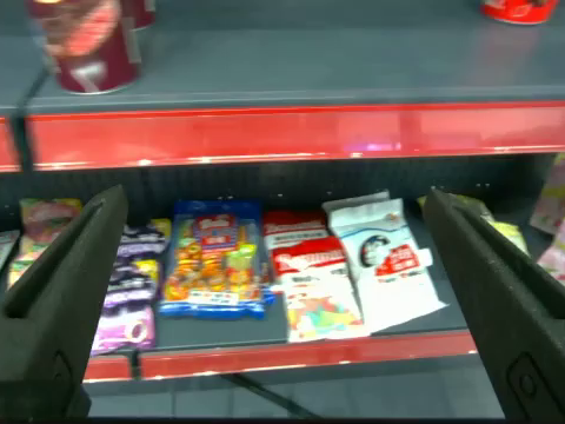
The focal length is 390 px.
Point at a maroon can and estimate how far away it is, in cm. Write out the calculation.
Location: (88, 40)
Opposite edges: (46, 52), (130, 28)
Span in pixels = √((130 − 46)² + (52 − 28)²) = 87 px
Physical span ≈ 6.4 cm
Distance = focal length × physical span ÷ span in pixels = 390 × 6.4 ÷ 87 = 28.7 cm
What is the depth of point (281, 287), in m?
0.637
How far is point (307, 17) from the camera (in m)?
0.417
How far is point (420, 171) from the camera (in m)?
0.757
